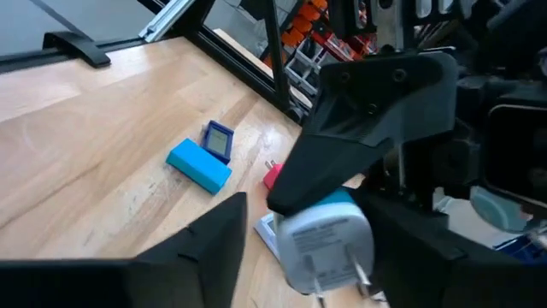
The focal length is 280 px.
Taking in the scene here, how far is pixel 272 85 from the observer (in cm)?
55.2

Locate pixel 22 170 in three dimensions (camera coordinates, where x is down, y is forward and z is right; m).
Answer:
(0.011, 0.191, -0.177)

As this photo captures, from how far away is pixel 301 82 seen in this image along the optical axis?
82.55 inches

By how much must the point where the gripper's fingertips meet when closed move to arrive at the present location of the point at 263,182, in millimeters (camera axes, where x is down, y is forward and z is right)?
(17, 242, -24)

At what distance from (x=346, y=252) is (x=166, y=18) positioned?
1.536ft

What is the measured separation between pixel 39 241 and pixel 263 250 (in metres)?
0.176

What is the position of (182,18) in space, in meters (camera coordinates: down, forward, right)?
(-0.240, 0.480, -0.162)

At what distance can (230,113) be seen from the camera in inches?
16.56

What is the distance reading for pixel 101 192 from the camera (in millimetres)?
215

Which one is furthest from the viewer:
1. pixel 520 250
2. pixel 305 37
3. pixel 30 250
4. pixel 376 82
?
pixel 520 250

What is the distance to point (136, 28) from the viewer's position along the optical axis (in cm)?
41.9

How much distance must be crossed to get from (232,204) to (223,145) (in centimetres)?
24.9

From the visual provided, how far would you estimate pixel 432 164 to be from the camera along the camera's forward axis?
0.425 feet

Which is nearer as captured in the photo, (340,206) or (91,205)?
(340,206)

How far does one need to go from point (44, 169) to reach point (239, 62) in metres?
0.414

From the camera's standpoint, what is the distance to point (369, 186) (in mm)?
156

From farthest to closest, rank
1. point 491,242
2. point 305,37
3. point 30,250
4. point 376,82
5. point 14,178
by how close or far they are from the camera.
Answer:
point 305,37
point 491,242
point 14,178
point 30,250
point 376,82

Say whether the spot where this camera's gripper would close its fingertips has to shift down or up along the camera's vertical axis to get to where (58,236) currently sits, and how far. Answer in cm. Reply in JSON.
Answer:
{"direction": "down", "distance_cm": 3.5}

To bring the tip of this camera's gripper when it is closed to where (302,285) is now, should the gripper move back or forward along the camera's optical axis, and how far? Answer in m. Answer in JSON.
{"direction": "back", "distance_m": 0.019}

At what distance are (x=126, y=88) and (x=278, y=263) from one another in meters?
0.258

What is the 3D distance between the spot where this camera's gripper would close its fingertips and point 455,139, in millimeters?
75

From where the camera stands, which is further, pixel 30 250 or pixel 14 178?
pixel 14 178

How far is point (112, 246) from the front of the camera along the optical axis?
0.634 ft

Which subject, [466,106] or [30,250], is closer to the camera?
[466,106]

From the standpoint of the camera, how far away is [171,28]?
1.593 feet

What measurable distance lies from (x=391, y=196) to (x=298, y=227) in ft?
0.253

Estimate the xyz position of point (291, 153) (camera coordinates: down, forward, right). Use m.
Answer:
(-0.001, 0.106, 0.007)
